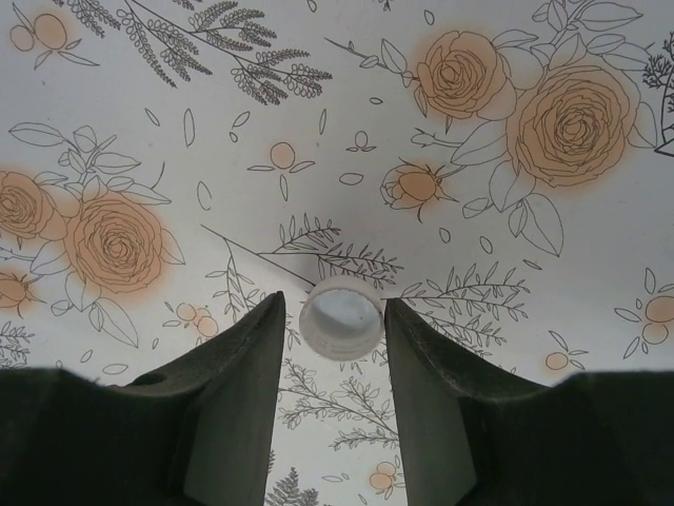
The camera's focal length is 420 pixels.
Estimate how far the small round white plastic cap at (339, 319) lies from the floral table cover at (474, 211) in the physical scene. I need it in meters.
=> roughly 0.062 metres
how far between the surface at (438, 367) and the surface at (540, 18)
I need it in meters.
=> roughly 0.115 metres
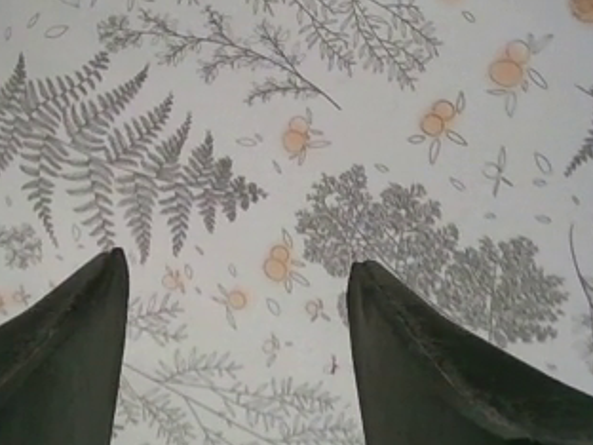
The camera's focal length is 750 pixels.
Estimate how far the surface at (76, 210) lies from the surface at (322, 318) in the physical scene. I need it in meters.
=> roughly 0.131 metres
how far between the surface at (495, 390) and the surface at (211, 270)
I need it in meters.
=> roughly 0.279 metres
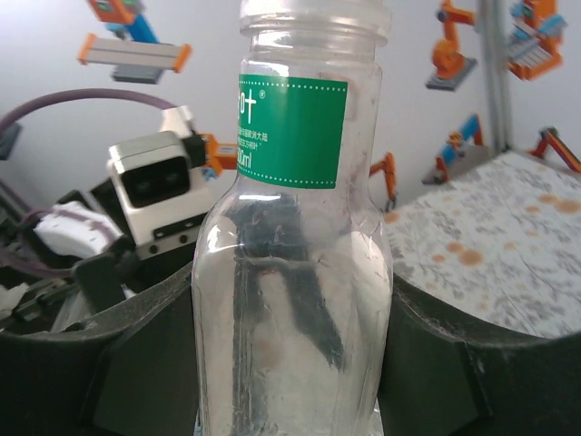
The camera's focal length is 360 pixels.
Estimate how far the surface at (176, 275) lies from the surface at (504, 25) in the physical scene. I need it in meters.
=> roughly 0.879 metres
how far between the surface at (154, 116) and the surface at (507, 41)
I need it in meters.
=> roughly 0.738 metres
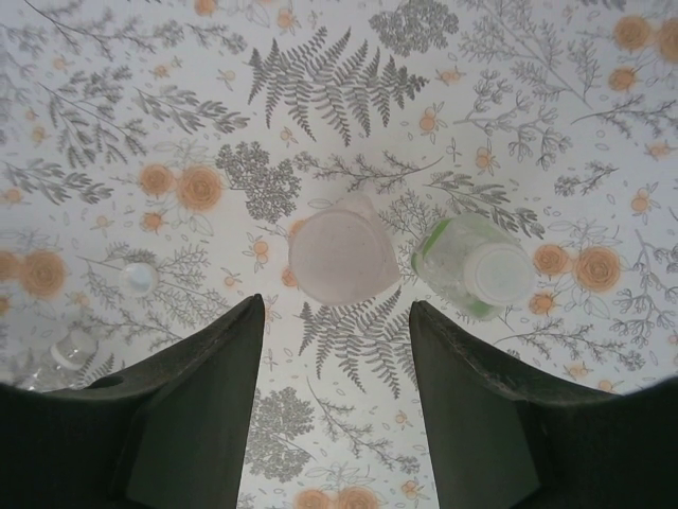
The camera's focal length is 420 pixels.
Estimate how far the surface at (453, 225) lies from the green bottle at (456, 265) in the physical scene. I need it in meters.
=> roughly 0.040 metres
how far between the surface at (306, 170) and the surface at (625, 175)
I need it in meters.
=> roughly 0.276 metres
